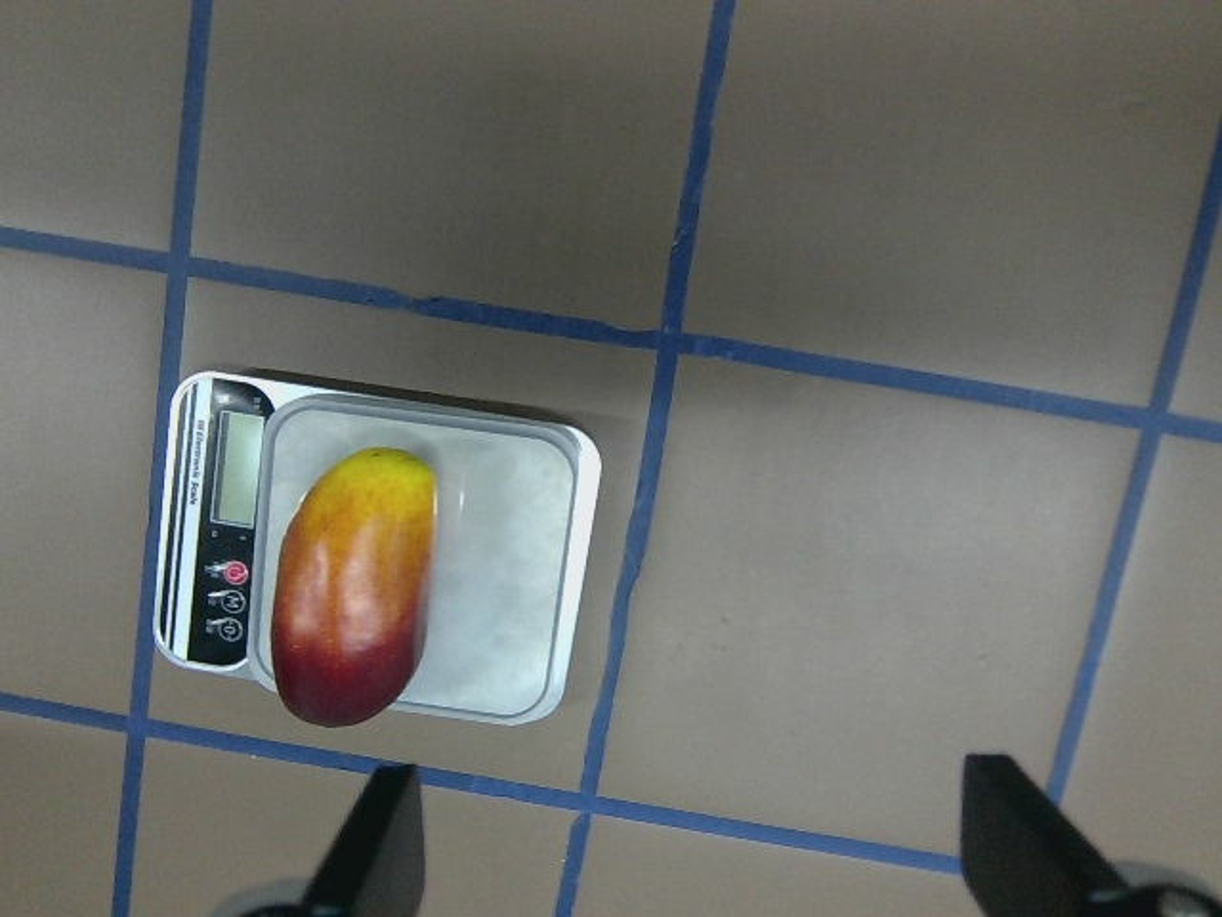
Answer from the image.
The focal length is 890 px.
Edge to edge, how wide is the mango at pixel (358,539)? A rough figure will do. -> Approximately 6 cm.
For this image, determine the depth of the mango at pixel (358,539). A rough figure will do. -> Approximately 36 cm.
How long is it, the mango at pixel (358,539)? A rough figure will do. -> Approximately 12 cm.
